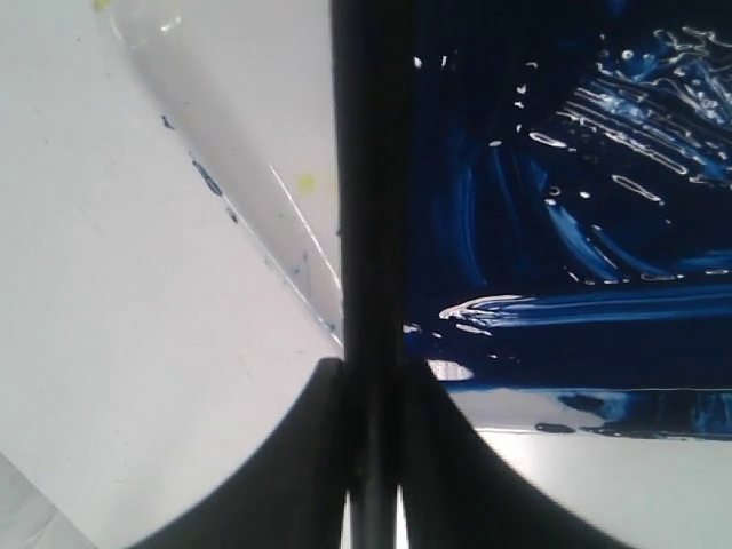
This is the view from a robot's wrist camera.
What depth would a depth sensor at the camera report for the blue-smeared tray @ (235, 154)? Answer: ~0.170 m
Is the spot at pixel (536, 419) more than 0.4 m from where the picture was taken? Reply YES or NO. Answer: NO
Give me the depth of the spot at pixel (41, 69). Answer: ~0.180 m
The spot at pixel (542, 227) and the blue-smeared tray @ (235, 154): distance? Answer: ~0.092 m
